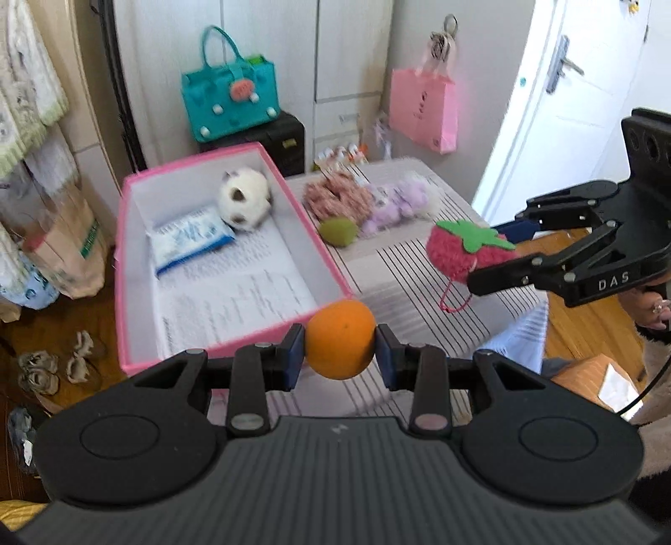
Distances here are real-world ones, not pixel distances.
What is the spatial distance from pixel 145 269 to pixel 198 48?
33.08 inches

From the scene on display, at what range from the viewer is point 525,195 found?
1.113m

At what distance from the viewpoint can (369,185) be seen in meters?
0.525

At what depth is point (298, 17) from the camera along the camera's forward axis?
0.858 meters

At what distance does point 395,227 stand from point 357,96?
1008 mm

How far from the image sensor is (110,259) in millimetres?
1152

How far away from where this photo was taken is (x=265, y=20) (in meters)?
0.814

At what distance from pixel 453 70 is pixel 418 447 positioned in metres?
1.143

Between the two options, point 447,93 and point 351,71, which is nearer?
point 447,93

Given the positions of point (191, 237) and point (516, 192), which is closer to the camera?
point (191, 237)

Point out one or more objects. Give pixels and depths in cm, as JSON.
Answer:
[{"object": "box", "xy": [126, 268], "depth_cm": 27.7}, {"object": "orange ball", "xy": [341, 338], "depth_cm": 14.2}]

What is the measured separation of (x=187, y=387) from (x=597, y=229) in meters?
0.226

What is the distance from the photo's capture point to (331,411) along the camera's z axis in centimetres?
29.2

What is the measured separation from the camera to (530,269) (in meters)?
0.159

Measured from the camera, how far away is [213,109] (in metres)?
0.806

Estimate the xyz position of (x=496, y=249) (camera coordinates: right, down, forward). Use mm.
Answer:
(101, -6, 181)

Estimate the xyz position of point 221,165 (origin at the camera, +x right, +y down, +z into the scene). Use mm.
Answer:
(-164, -131, 407)

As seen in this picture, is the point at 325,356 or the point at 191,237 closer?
the point at 325,356
